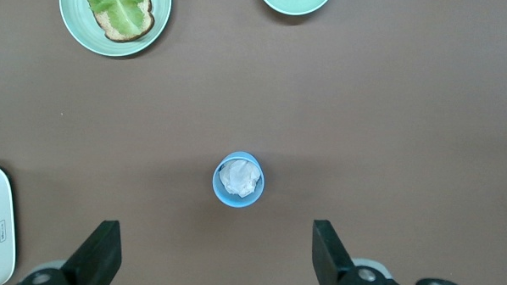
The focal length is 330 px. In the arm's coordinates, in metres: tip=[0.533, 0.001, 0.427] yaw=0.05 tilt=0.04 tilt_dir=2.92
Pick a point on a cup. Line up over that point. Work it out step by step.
Cup: at (234, 201)
Spot straight below the gripper: (242, 119)
Error right in the picture ≈ -0.013 m
Error up in the picture ≈ -0.119 m
Picture right, in the arm's axes = (cos(yaw), sin(yaw)) = (cos(0.05), sin(0.05)) = (0.999, 0.050)
Picture up, in the arm's axes = (-sin(yaw), cos(yaw)) = (-0.050, 0.999)
Move = error right × picture right + error up × picture up = -0.013 × (0.999, 0.050) + (-0.119) × (-0.050, 0.999) = (-0.007, -0.120) m
Goal = tip + move = (0.533, 0.001) + (-0.007, -0.120) = (0.526, -0.119) m
Distance to move = √((-0.007)² + (-0.120)²) = 0.120 m
Lined up before moving (within 0.02 m)? 0.120 ≥ 0.02, so no
